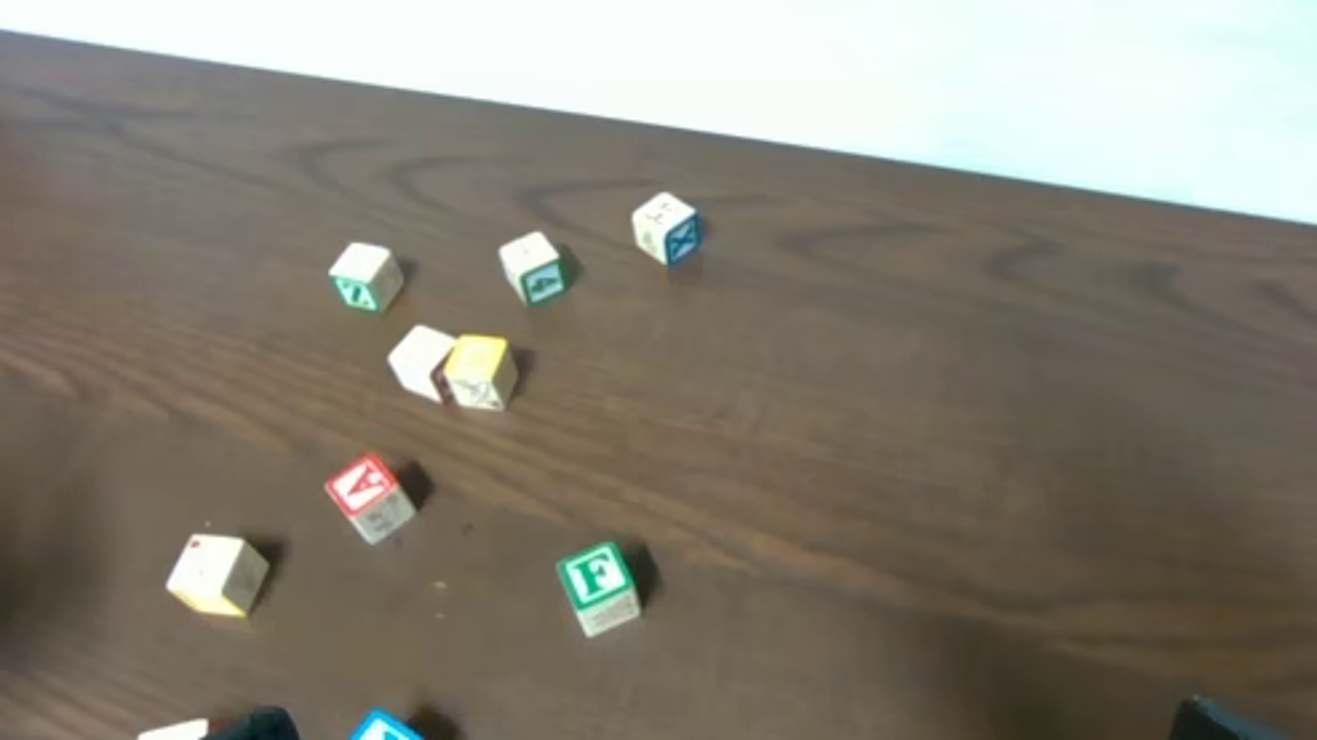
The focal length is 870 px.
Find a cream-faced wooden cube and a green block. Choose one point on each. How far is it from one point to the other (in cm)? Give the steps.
Cream-faced wooden cube: at (217, 578), depth ≈ 42.6 cm
Green block: at (597, 575), depth ≈ 41.5 cm
Offset in the image plane ≈ 19.0 cm
Depth offset = 42.6 - 41.5 = 1.1 cm
Total distance = √(offset in the image plane² + depth offset²) = √(19.0² + 1.1²) = 19.0 cm
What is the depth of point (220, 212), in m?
0.63
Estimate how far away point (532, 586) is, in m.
0.45
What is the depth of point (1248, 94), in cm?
50.8
